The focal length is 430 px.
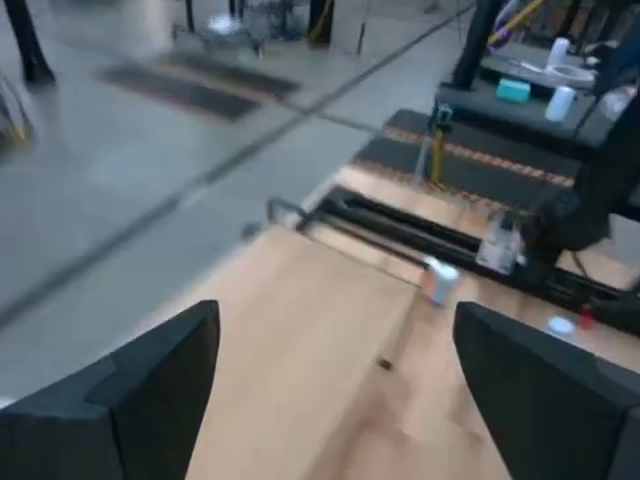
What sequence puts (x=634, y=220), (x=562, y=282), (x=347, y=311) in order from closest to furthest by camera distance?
(x=347, y=311) → (x=562, y=282) → (x=634, y=220)

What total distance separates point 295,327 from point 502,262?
0.440m

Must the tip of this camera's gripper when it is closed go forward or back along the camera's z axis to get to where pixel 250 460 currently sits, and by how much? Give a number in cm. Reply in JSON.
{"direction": "forward", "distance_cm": 20.2}

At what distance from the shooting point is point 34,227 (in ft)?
6.339

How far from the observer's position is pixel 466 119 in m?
0.968

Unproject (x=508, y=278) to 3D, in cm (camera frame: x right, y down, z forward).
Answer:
(29.8, 6.0, 69.5)

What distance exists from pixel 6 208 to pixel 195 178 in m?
0.928

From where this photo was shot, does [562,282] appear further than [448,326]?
Yes

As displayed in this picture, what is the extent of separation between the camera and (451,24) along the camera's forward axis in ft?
17.224

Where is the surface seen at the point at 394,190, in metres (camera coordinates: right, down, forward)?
(0.149, -0.101, 0.888)

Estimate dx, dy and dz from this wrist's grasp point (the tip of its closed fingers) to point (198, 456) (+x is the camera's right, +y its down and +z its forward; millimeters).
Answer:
(-94, 139, 200)

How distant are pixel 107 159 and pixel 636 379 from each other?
2727 mm

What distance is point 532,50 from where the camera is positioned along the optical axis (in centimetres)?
110.3

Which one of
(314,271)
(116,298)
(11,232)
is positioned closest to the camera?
(314,271)

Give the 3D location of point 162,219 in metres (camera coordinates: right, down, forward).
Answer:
(-0.767, -0.100, 2.062)

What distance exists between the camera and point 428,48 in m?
4.603

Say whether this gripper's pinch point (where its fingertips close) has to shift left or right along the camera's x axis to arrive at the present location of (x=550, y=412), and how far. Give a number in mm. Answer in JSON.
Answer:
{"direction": "right", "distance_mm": 34}

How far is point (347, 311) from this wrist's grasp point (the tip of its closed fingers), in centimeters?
32.9

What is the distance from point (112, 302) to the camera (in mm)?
1646

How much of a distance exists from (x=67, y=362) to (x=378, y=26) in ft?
15.975

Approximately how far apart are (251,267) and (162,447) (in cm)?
40.2

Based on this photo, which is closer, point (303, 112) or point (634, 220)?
point (634, 220)

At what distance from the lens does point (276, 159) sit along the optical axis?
102.15 inches

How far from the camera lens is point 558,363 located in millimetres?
73

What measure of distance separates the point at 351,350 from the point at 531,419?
32.7 cm

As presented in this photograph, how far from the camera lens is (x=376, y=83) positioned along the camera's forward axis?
3.685 metres

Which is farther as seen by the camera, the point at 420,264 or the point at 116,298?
the point at 116,298
